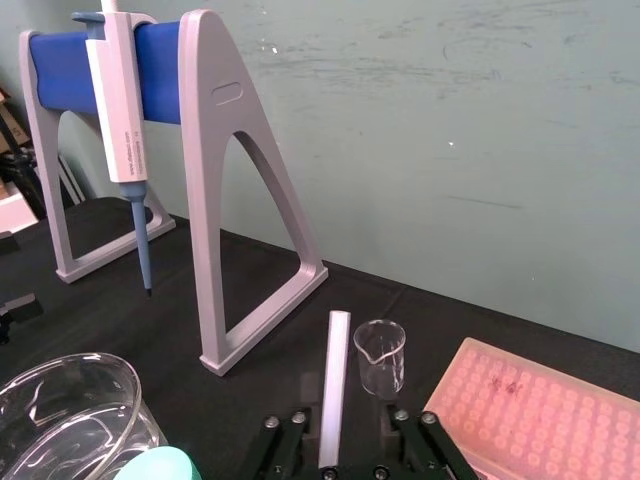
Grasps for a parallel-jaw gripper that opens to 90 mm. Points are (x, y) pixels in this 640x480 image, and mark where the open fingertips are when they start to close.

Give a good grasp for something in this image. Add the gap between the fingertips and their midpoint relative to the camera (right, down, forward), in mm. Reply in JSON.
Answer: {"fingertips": [[342, 364], [418, 363]], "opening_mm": 60, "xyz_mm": [45, 94, 315]}

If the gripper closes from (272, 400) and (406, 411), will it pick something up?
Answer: Yes

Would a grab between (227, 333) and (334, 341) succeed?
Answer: No

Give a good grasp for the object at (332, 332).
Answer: [[306, 382], [375, 387]]

